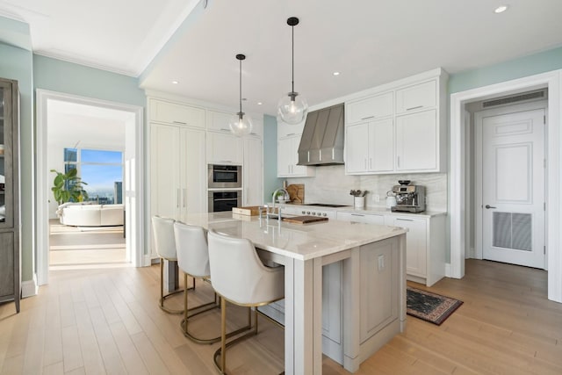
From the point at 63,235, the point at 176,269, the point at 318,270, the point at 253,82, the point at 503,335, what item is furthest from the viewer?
the point at 63,235

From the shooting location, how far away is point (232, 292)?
1.70m

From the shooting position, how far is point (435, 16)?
89.7 inches

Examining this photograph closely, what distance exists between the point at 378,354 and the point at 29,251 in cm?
370

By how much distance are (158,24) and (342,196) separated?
12.0 feet

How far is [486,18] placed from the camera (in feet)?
7.57

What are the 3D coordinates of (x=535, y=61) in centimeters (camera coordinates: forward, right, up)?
(296, 277, 137)

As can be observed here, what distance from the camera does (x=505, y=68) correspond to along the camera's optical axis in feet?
10.3

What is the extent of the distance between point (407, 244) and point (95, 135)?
9.32 m

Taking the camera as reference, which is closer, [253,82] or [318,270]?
[318,270]

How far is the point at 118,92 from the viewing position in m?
3.92

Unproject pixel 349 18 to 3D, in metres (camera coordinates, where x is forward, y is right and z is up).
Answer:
(2.32, 0.58, 1.44)

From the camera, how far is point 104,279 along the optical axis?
350 cm

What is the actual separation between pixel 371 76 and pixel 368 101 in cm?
53

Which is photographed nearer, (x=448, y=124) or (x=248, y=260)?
(x=248, y=260)

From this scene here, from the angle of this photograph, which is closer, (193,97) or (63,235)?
(193,97)

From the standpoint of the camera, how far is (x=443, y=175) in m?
3.63

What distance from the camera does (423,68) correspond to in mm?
3340

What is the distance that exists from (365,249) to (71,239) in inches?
264

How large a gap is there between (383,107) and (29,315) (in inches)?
184

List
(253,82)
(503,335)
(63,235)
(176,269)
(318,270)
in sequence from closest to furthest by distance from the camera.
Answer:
1. (318,270)
2. (503,335)
3. (176,269)
4. (253,82)
5. (63,235)

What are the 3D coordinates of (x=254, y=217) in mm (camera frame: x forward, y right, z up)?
(2945, -290, -323)

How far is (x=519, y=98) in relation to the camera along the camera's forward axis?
3697 mm
